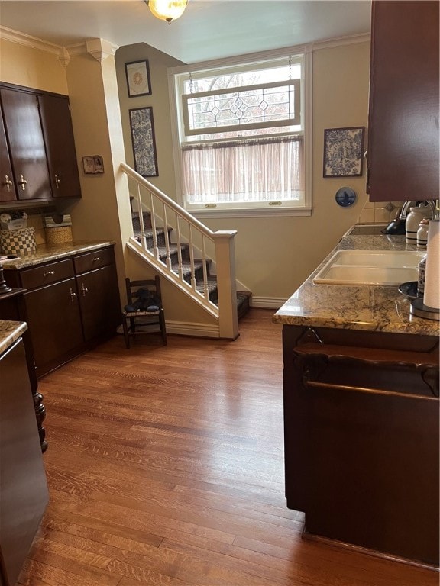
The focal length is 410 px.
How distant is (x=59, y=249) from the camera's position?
3502 mm

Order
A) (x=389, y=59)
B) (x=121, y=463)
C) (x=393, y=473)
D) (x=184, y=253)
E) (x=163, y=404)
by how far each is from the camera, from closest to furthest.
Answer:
(x=389, y=59) < (x=393, y=473) < (x=121, y=463) < (x=163, y=404) < (x=184, y=253)

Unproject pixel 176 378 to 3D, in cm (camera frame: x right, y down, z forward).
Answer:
(-32, 64, 305)

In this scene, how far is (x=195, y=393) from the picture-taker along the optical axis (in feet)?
9.29

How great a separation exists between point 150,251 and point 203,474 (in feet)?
8.08

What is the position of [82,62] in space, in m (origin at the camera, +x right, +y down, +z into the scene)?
(-1.19, -1.99, 3.54)

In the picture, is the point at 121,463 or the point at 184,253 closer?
the point at 121,463

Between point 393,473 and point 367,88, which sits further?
point 367,88

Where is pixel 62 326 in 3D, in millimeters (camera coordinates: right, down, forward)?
(-1278, 275, 3332)

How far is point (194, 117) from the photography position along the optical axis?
4516 mm

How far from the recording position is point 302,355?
54.2 inches

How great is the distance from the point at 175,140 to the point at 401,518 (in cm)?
416

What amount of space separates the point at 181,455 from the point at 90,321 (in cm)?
184

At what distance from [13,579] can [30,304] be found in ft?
6.46

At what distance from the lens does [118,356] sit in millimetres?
3516

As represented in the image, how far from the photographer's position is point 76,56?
355 cm

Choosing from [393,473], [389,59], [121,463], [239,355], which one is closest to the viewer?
[389,59]

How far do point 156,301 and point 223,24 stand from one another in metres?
2.32

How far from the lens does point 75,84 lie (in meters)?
3.63

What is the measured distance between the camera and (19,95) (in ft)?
10.5

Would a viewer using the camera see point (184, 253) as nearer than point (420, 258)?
No

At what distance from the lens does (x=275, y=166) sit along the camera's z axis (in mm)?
4305

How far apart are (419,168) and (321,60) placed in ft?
10.9
